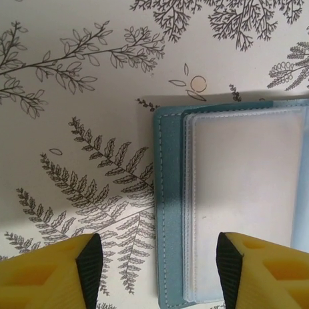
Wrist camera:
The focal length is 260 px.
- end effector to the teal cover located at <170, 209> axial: 25 millimeters
